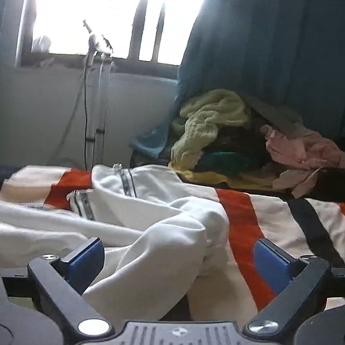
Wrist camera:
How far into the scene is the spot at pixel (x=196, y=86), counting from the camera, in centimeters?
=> Around 164.6cm
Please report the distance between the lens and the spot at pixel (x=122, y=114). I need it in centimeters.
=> Around 172.7cm
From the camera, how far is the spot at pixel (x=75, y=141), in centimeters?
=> Around 167.3cm
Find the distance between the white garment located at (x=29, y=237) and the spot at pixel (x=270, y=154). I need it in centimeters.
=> Around 127.4cm
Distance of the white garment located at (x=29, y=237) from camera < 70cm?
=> Yes
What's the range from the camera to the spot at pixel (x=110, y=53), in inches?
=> Around 60.5in
